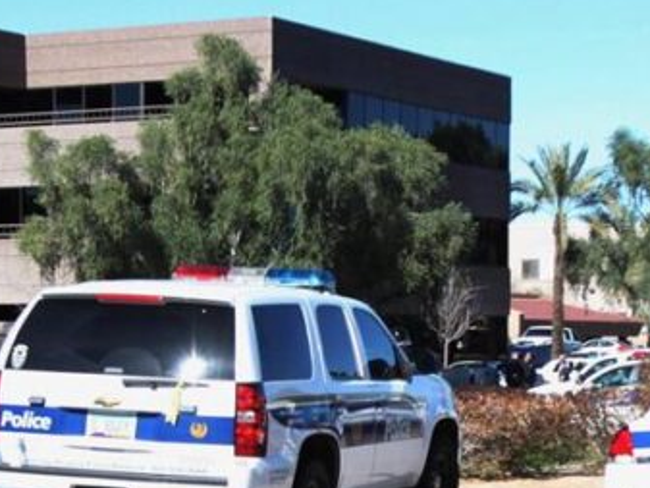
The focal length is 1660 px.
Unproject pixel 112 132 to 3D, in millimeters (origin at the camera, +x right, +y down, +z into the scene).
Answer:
(-6491, -3448, 51808)

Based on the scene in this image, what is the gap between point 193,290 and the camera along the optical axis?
11310 millimetres

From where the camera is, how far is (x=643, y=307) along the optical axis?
64464mm

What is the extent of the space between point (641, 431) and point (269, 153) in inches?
1145

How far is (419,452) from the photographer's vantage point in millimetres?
13635

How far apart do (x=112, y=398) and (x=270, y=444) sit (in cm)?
109

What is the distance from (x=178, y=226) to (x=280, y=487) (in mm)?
30675

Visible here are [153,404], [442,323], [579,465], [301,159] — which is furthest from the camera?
[442,323]

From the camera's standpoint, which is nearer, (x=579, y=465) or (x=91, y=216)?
(x=579, y=465)

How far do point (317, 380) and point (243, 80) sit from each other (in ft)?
103

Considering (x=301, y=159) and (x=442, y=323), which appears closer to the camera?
(x=301, y=159)

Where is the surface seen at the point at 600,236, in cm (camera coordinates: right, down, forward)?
(1071, -29, 6389)

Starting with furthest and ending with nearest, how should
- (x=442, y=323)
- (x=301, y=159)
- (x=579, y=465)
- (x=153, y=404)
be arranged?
(x=442, y=323) → (x=301, y=159) → (x=579, y=465) → (x=153, y=404)

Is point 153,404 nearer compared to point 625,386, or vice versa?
point 153,404

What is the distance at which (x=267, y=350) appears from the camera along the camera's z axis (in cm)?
1132

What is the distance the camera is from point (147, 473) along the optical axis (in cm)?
1100

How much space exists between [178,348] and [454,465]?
3.97 meters

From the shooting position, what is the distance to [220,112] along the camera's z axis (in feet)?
138

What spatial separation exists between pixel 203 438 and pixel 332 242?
30.5m

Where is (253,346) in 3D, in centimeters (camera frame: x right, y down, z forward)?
(-47, 68, 1108)

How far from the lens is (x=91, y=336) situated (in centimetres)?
1146

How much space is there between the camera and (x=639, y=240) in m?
62.5

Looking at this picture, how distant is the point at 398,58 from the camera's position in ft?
188
